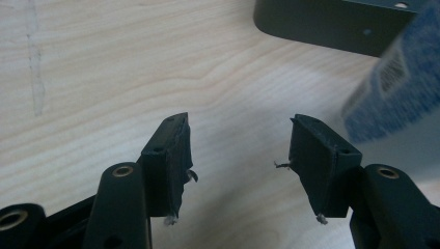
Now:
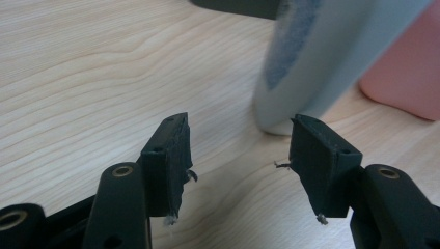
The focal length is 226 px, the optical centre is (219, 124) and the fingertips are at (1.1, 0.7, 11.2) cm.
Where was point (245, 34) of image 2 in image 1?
[314, 66]
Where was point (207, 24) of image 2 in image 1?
[275, 53]
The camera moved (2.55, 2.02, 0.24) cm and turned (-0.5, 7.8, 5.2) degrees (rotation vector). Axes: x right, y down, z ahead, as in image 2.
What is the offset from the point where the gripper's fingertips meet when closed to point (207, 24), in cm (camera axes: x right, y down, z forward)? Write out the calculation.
Match in image 1: (275, 53)
Lens distortion: small
Corrected for the turn = (275, 53) rotated by (0.5, -7.8, -5.2) degrees = (237, 49)
Disparity in x = 237 - 207 = 30 px
Pixels from centre = 237 - 219 = 18 px
Depth = (focal length * move right - pixels from centre * move ahead) / disparity = (226 * 2.55 - 18 * 0.24) / 30 = (576.3 - 4.32) / 30 = 571.98 / 30 = 19.1 cm
Right of the camera = (x - centre x) * depth / focal length = (207 - 219) * 19.1 / 226 = -1.0 cm
Down from the camera = (y - centre y) * depth / focal length = (24 - 124) * 19.1 / 226 = -8.5 cm
Offset = (right, down, depth) - fingertips = (-1.0, -8.5, 19.1) - (1.1, 0.7, 11.2) = (-2.1, -9.2, 7.9) cm
Between the fingers? no
